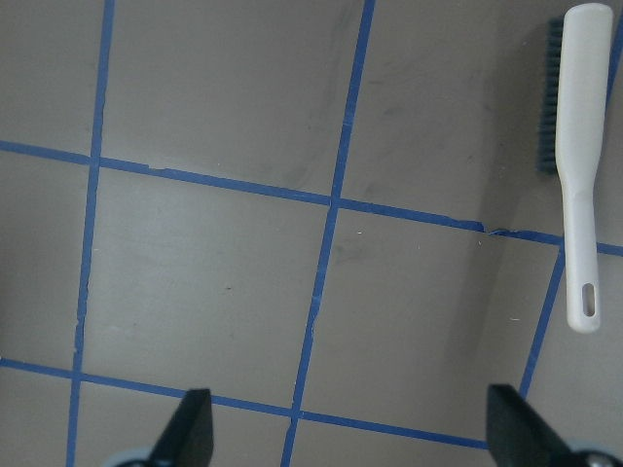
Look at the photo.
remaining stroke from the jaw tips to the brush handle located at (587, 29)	22.8 centimeters
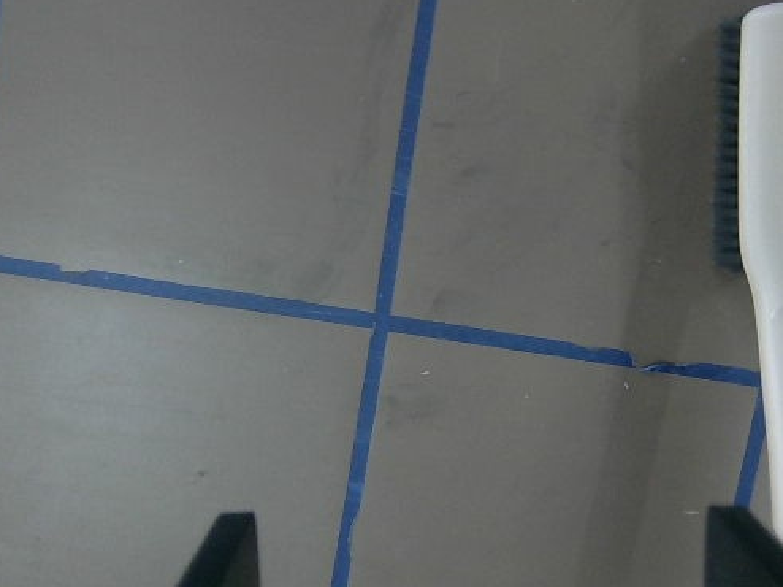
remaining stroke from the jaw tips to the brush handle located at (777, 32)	22.3 centimeters
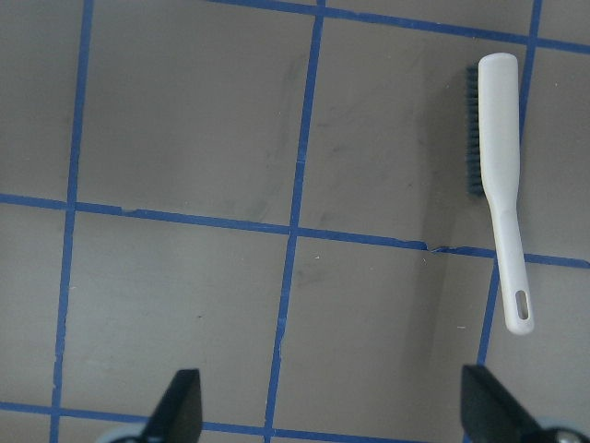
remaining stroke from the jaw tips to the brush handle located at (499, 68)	27.3 centimeters
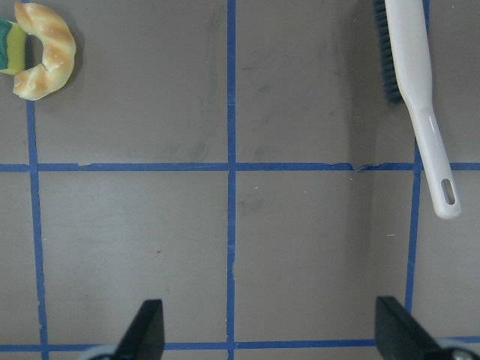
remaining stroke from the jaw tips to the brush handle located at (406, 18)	22.9 centimeters
